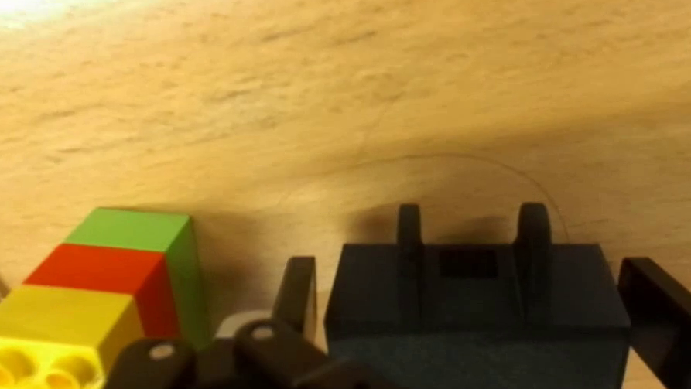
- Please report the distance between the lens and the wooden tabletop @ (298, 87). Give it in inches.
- 6.1 in
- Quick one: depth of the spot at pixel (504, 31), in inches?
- 5.5 in
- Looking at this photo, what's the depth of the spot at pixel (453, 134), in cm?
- 15.4 cm
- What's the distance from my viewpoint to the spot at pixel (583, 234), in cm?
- 16.3 cm
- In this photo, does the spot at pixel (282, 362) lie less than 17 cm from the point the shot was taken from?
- yes
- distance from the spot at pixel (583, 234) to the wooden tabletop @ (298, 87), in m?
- 0.092 m
